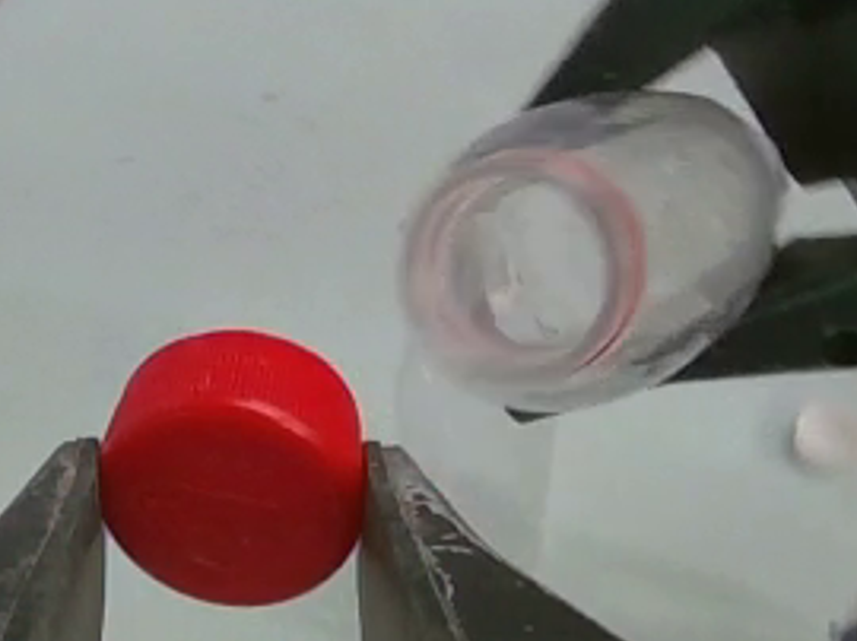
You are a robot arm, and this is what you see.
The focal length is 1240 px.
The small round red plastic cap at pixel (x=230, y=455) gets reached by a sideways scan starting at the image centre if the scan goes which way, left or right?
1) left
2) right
1
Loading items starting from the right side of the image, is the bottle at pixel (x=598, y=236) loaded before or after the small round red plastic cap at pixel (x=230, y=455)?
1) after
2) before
2
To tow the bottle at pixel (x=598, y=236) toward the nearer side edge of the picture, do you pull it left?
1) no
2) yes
1
